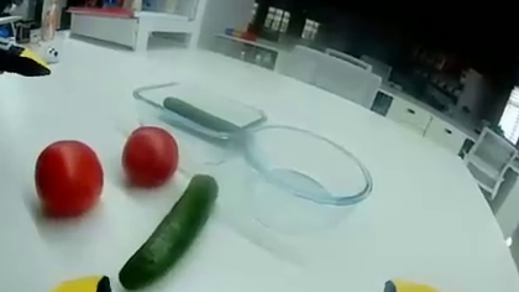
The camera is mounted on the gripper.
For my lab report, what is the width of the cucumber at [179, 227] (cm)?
3.1 cm
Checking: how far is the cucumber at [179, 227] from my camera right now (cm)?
21.7 cm
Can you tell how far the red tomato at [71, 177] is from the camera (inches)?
7.8 in
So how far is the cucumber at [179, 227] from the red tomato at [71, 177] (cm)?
11.1 cm
